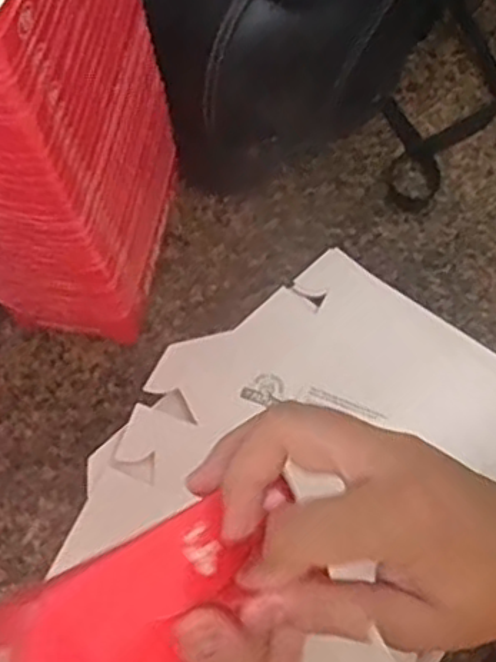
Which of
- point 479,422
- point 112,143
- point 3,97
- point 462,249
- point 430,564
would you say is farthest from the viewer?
point 462,249

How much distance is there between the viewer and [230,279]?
0.776m

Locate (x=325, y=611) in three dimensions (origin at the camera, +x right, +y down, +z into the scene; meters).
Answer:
(0.030, 0.107, 0.307)

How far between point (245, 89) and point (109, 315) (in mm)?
219

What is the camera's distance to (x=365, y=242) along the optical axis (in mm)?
772

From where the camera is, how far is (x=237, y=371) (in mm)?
706

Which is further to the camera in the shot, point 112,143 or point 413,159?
point 413,159

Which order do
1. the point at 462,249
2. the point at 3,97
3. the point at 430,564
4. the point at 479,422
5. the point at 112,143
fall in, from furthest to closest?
1. the point at 462,249
2. the point at 479,422
3. the point at 112,143
4. the point at 3,97
5. the point at 430,564

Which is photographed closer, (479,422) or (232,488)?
(232,488)

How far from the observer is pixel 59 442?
72.0 cm

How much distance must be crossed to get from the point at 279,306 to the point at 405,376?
130 mm

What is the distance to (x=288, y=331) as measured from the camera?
723mm

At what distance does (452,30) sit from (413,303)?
12.05 inches

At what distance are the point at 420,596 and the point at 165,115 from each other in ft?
1.684

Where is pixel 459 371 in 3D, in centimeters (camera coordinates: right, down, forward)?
(18.8, 3.6, 70.1)

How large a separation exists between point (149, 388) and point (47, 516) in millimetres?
133

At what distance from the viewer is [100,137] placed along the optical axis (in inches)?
22.01

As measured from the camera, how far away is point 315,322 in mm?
728

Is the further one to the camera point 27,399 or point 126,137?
point 27,399

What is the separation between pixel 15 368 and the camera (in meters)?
0.747

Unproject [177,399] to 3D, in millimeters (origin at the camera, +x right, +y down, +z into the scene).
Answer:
(-56, 59, 695)

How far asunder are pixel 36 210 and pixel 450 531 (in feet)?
1.187

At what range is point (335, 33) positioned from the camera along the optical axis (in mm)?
654
